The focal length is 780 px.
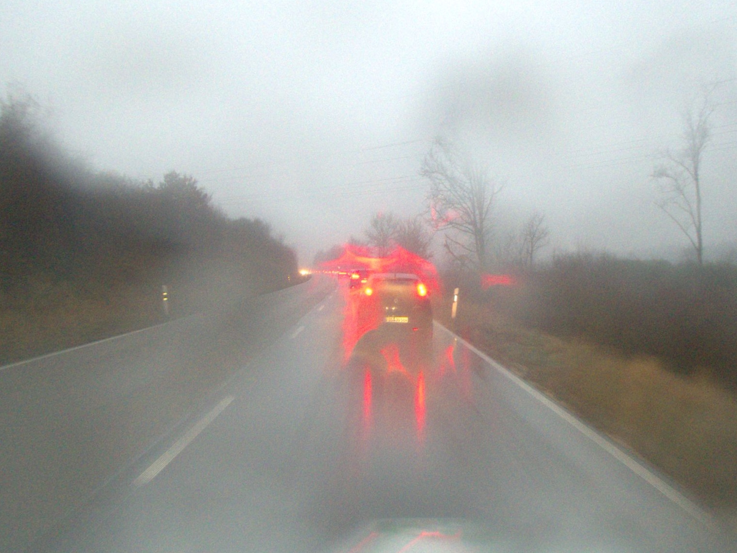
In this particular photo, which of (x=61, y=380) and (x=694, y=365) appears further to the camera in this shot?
(x=694, y=365)

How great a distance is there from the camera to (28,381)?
10548 millimetres

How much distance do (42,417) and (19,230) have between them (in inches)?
707

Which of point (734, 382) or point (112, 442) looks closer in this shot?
point (112, 442)

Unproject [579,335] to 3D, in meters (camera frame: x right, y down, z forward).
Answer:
(5.54, 1.49, 20.46)

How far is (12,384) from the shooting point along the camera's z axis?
10328 millimetres

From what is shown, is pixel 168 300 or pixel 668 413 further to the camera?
pixel 168 300

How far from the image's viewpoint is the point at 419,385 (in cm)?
1612

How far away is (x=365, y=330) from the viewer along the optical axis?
636 inches

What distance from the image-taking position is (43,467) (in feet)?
20.4

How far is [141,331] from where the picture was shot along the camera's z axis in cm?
1946

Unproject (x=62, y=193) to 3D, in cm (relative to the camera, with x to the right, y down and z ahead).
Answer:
(-995, -257, 2595)

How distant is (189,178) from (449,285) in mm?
34010

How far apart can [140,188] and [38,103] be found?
1522 centimetres

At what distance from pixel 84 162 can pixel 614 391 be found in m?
22.7

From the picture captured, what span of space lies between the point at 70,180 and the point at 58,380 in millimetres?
18124

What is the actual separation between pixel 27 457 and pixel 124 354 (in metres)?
7.64

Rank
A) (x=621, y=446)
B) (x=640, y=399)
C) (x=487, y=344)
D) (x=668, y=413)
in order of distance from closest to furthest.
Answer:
(x=621, y=446), (x=668, y=413), (x=640, y=399), (x=487, y=344)

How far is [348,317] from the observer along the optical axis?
16239mm

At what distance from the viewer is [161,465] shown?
6298 mm

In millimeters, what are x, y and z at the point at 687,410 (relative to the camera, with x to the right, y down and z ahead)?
(3346, 1340, 8134)

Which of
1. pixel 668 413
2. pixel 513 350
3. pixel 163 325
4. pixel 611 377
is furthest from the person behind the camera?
pixel 163 325

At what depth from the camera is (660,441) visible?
24.0 ft
